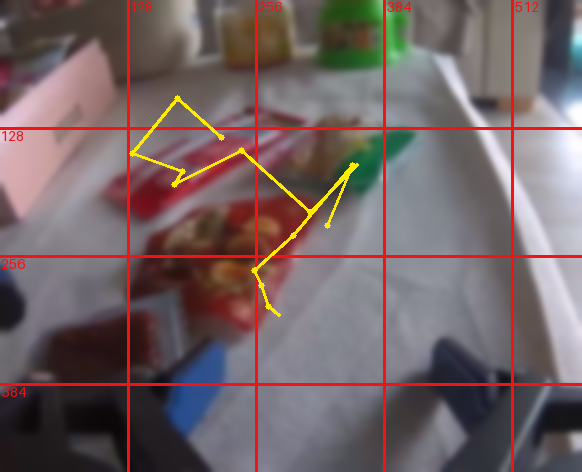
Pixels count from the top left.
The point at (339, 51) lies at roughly 0.42 metres from the camera.
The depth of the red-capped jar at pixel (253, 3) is 0.42 metres.
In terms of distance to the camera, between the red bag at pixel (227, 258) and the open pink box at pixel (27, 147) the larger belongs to the open pink box.
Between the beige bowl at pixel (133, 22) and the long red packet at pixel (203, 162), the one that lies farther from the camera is the beige bowl.
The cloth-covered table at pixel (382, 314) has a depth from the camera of 0.18 metres.
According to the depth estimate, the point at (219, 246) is 0.20 metres from the camera.
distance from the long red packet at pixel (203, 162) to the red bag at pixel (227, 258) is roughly 0.11 metres
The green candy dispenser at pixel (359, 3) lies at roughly 0.40 metres from the camera.
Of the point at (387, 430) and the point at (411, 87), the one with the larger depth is the point at (411, 87).
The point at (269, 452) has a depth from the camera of 0.14 metres.
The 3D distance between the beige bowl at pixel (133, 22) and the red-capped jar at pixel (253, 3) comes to 0.13 metres.
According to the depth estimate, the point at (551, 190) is 1.15 metres from the camera.
